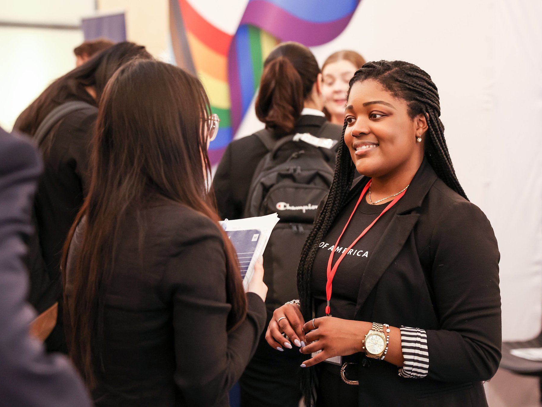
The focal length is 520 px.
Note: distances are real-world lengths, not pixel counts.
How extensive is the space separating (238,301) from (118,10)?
5.72m

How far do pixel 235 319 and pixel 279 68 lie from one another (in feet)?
4.61

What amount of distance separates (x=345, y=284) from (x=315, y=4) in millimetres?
2418

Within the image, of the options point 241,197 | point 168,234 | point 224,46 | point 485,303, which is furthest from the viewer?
point 224,46

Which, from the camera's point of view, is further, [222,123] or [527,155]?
[222,123]

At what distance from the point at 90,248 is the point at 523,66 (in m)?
2.39

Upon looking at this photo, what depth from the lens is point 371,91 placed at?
155 cm

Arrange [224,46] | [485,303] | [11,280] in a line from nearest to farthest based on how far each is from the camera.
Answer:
[11,280] < [485,303] < [224,46]

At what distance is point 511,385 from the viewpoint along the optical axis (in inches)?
124

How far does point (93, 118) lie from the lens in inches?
83.6

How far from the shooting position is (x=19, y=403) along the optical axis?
58cm

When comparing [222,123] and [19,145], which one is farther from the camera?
[222,123]

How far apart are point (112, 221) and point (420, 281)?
813 mm

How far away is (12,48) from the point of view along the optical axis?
29.4 ft

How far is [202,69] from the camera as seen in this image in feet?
13.3

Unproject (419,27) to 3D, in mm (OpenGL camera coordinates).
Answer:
(797, 940, -2791)

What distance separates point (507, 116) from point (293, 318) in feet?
5.77

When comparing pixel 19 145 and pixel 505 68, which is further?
pixel 505 68

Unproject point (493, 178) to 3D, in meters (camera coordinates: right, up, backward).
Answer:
(1.15, 0.13, -2.69)

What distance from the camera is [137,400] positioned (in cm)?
117

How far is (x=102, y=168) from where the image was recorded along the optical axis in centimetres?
125

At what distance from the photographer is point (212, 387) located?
1.14 metres

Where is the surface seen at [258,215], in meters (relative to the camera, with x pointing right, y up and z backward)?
(-0.05, -0.05, -2.19)
